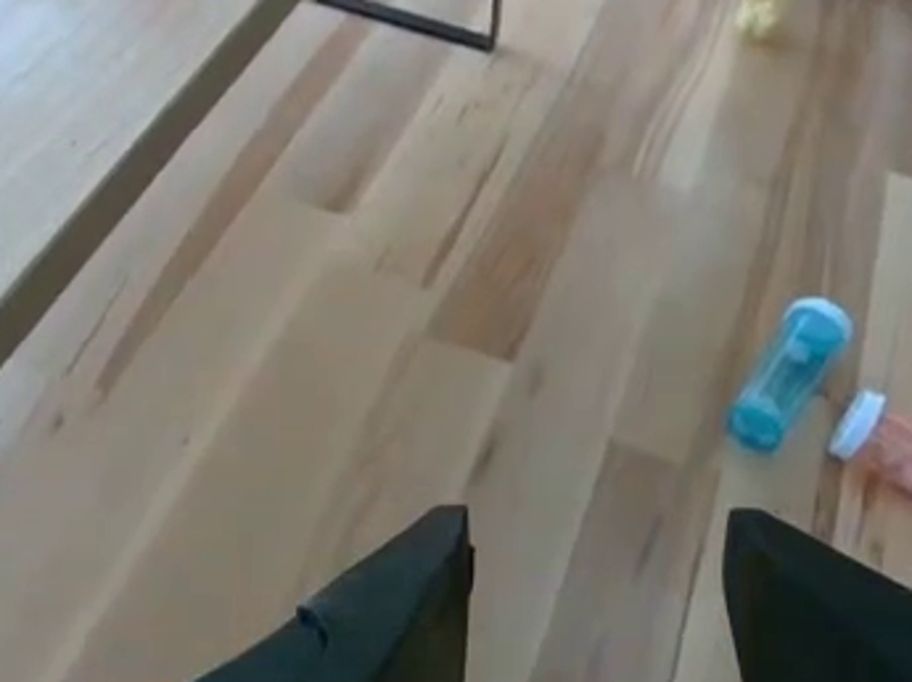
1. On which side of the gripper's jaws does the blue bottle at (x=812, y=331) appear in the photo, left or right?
right
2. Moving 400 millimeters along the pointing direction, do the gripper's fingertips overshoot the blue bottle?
yes
